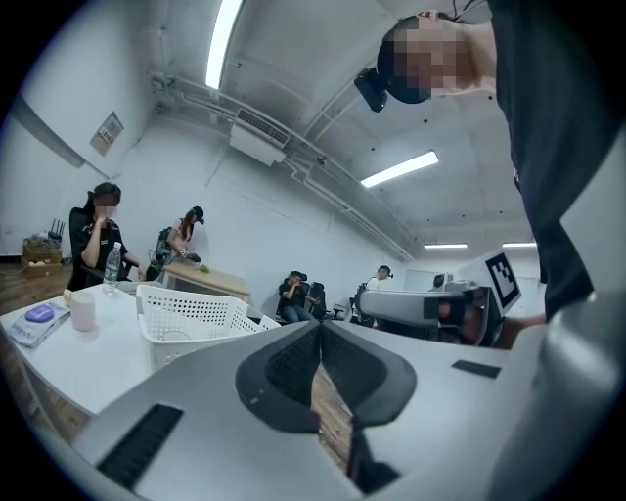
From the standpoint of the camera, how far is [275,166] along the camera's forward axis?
9.024 ft

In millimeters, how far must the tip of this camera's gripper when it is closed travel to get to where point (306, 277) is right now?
2935

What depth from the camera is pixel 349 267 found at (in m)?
3.79

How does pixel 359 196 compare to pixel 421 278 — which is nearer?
pixel 359 196

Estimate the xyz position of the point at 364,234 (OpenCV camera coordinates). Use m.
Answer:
(1.386, -0.430, 4.125)

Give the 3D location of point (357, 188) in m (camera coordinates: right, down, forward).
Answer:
(1.030, -1.520, 3.461)

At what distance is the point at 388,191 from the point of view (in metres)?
3.38

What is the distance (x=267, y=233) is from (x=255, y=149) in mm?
1508

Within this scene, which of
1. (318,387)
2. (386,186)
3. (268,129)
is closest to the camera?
(318,387)

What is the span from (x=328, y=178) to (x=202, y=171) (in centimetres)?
256.4

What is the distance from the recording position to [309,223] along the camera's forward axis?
10.462 feet

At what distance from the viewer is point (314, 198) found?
10.703 feet

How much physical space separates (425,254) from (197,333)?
6.14m

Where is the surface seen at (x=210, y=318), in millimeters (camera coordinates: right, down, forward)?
(-375, 247, 434)

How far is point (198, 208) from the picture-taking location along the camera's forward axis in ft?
5.51

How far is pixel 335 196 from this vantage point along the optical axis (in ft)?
9.05

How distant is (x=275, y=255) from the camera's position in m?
2.77

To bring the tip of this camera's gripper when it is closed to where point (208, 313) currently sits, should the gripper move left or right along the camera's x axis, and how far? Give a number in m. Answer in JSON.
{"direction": "left", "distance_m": 0.383}

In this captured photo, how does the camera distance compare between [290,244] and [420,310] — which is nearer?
[420,310]

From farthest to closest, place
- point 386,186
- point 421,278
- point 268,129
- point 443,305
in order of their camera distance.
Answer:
point 421,278, point 386,186, point 268,129, point 443,305

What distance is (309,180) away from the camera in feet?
8.22

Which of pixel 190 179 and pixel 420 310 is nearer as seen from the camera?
pixel 420 310

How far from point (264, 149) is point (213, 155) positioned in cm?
100.4

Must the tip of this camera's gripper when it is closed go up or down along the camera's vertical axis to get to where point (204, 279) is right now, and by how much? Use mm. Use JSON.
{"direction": "down", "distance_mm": 280}

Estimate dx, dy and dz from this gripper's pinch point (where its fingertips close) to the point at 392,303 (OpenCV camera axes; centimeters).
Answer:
(6.4, -0.2, 1.5)

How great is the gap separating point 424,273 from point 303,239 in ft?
14.42

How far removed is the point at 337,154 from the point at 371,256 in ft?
9.70
